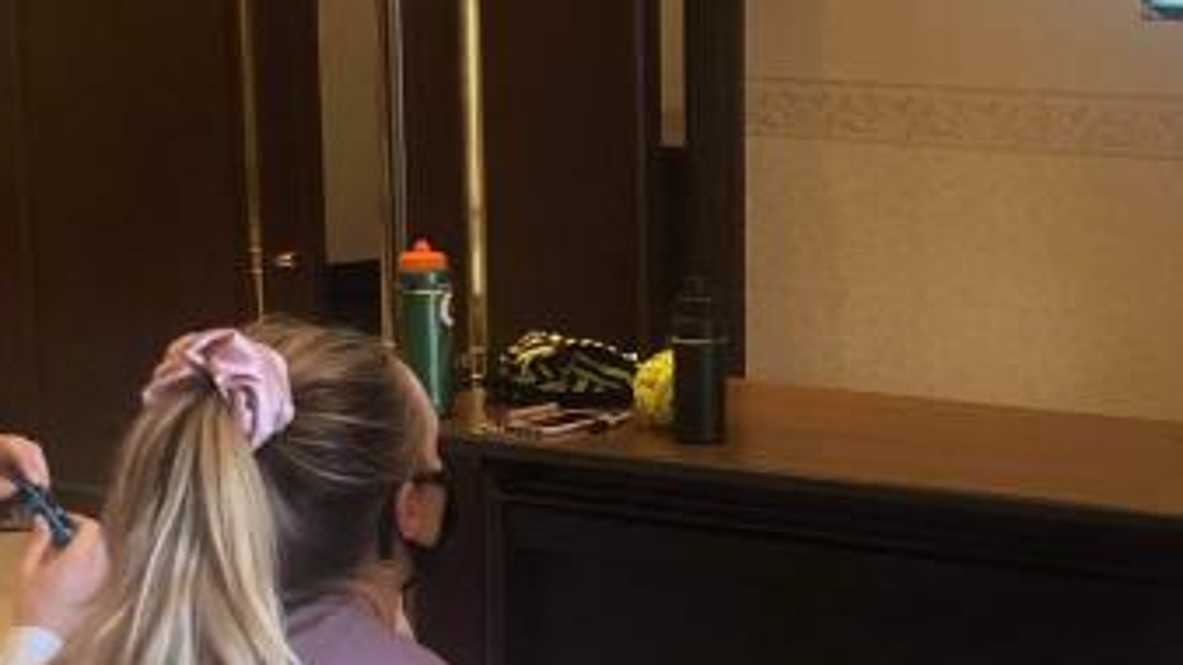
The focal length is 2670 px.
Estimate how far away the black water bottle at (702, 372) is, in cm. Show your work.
Opposite edges: (701, 278), (701, 446)
Real span across the line of sight ≈ 20.8 cm
Span in the image = 446 - 278 = 168 px
Depth = focal length * real span / span in the image = 2670 * 20.8 / 168 = 330.6 cm
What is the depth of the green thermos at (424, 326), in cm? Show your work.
Opposite edges: (431, 241), (431, 402)
Real span across the line of sight ≈ 20.3 cm
Span in the image = 402 - 241 = 161 px
Depth = focal length * real span / span in the image = 2670 * 20.3 / 161 = 336.7 cm
